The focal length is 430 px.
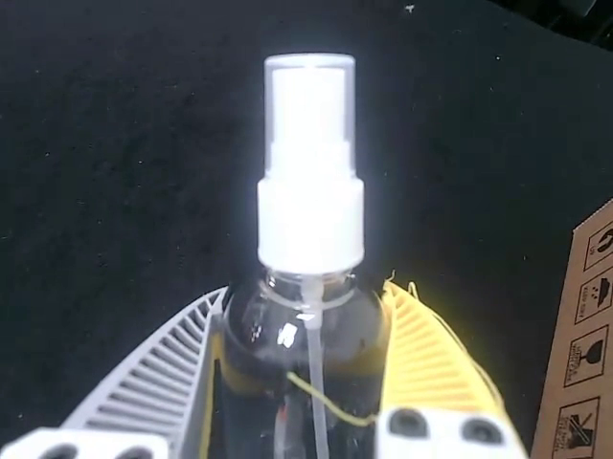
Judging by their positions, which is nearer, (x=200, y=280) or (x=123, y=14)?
(x=200, y=280)

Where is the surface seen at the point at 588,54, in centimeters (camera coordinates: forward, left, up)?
(33.3, -22.5, 13.1)

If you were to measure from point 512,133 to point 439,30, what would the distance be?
4.04 inches

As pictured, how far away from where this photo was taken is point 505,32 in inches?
13.08

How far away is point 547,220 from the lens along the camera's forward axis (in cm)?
24.6

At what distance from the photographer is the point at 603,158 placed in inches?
10.88

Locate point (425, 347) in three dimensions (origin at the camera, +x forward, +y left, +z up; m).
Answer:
(0.101, -0.030, -0.029)

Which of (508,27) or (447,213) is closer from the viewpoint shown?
(447,213)

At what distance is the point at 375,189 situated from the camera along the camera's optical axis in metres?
0.243

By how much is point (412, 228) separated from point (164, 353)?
167mm

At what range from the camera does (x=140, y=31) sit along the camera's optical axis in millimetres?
281

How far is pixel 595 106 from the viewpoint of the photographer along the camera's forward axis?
0.301m

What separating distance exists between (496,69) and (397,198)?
0.472ft

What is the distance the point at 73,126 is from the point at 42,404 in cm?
14.3

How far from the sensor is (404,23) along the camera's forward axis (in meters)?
0.322

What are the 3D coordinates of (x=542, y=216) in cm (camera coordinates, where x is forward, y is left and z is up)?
(24.7, -14.0, 0.5)

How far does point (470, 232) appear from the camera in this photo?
9.30 inches

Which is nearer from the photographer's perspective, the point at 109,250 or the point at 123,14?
the point at 109,250

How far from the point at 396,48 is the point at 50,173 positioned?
23.4cm

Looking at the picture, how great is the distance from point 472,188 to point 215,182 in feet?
0.477

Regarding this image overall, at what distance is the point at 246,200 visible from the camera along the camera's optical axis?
0.229 m
